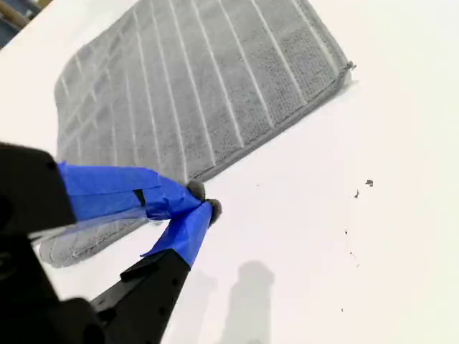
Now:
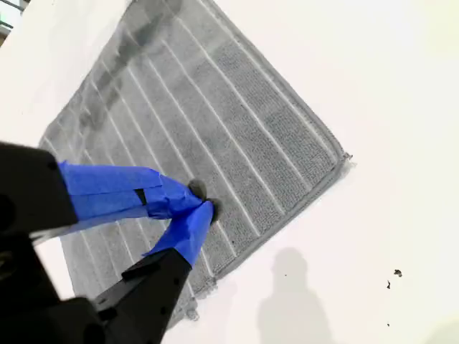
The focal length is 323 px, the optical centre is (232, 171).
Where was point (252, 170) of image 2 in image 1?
[255, 87]
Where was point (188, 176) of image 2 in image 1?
[193, 92]
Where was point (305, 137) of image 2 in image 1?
[315, 54]
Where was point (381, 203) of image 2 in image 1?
[374, 117]
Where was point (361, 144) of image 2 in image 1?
[369, 62]
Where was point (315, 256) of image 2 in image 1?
[293, 167]
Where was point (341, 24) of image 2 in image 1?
out of view
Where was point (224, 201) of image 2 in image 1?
[220, 114]
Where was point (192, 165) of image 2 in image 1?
[199, 82]
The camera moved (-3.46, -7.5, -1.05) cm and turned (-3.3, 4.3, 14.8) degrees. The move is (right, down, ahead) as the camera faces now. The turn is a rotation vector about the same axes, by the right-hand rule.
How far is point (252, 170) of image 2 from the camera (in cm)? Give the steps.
In image 1: (255, 87)
Lens distortion: small
With the camera's turn undone = (255, 87) rotated by (3.3, -4.3, -14.8) degrees = (206, 67)
Disparity in y = 67 − 170 = -103 px
Pixels from centre = 67 − 171 = -104 px
Depth = (focal length × move down − pixels from centre × move ahead) / disparity = (323 × (-7.5) − (-104) × (-1.05)) / (-103) = (-2422.5 − 109.2) / (-103) = -2531.7 / (-103) = 24.6 cm
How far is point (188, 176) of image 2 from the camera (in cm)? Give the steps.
In image 1: (193, 92)
Lens distortion: small
With the camera's turn undone = (193, 92) rotated by (3.3, -4.3, -14.8) degrees = (146, 87)
Disparity in y = 87 − 176 = -89 px
Pixels from centre = 87 − 171 = -84 px
Depth = (focal length × move down − pixels from centre × move ahead) / disparity = (323 × (-7.5) − (-84) × (-1.05)) / (-89) = (-2422.5 − 88.2) / (-89) = -2510.7 / (-89) = 28.2 cm
